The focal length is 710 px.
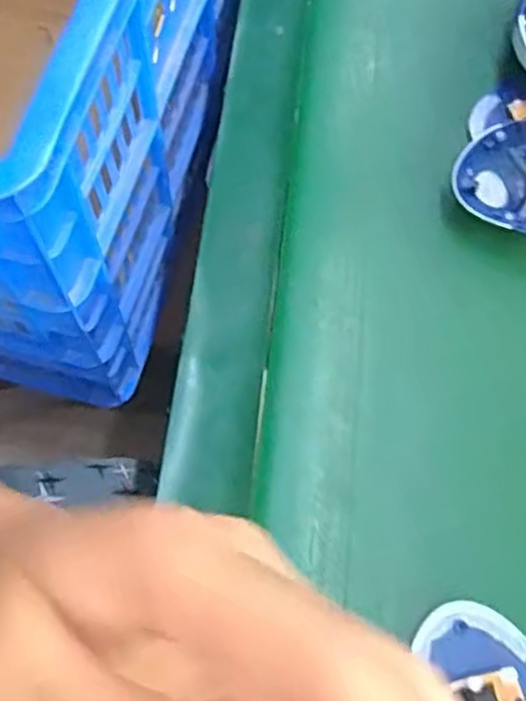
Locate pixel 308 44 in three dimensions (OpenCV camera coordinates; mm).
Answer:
(32, -224, 499)

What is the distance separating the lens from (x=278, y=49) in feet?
1.613

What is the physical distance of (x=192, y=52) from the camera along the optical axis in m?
0.564

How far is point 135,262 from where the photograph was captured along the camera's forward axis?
1.883ft

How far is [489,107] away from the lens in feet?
1.583

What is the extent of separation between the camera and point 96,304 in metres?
0.494

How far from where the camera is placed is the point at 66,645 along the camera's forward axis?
0.145 metres

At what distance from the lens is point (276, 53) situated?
0.490 meters

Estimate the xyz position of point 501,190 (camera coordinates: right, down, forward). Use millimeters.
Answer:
(150, -103, 457)

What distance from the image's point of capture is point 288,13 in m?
0.502

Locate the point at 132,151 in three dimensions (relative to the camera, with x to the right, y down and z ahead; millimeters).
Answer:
(-91, -140, 475)

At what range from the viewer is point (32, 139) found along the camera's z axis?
29.9cm
